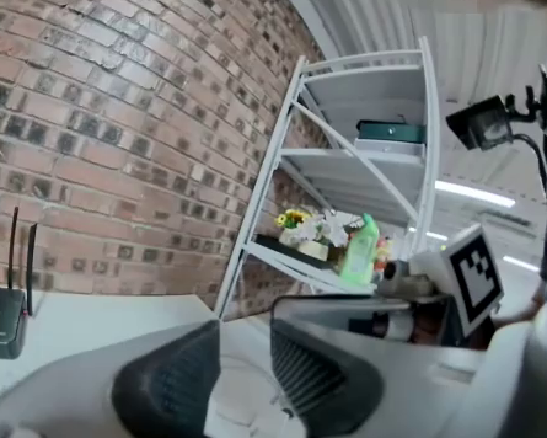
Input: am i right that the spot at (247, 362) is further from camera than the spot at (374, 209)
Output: no
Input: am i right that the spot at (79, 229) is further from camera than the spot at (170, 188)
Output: no
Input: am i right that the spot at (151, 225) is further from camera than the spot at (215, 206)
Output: no
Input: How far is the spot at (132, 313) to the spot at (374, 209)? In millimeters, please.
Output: 1273 millimeters
